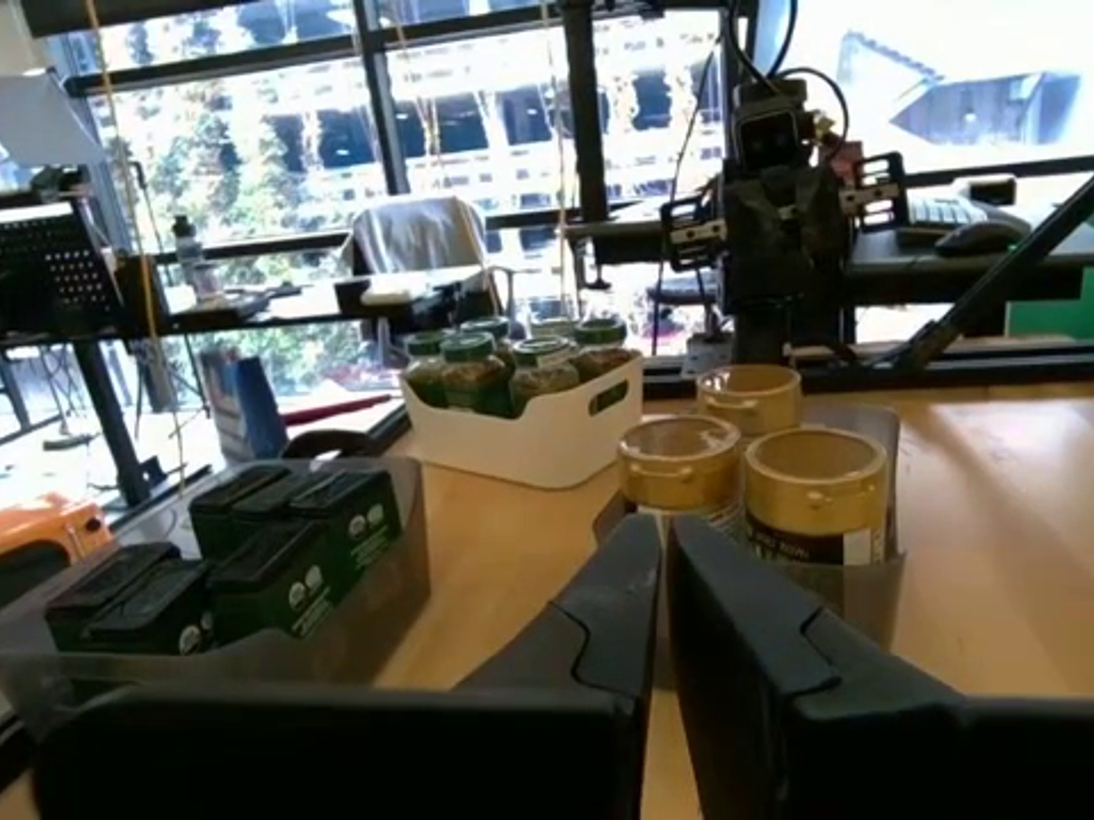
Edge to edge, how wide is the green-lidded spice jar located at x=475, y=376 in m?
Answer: 0.05
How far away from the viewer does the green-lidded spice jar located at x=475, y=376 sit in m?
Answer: 0.59
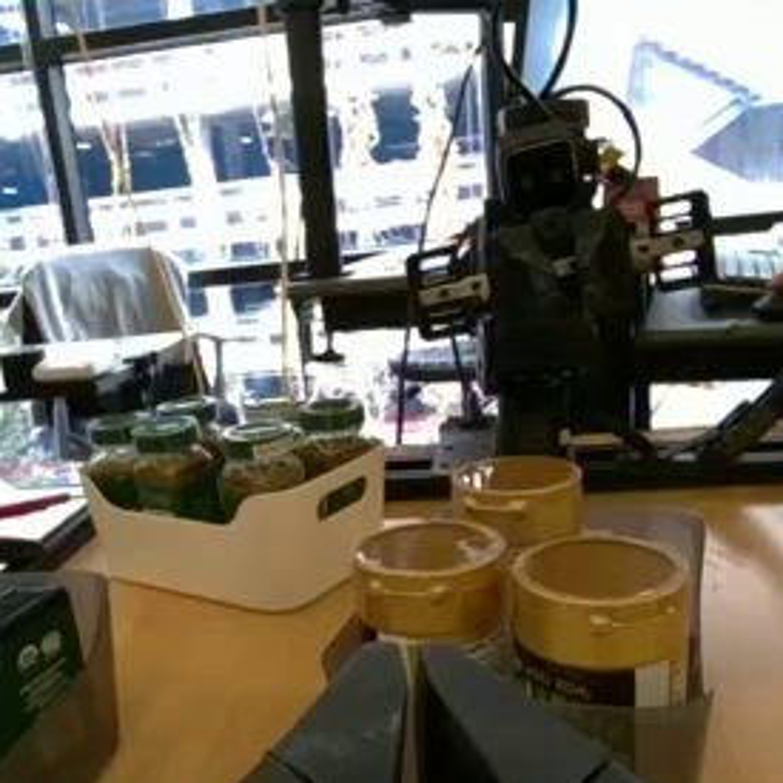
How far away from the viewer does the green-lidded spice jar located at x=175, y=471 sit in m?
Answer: 0.59
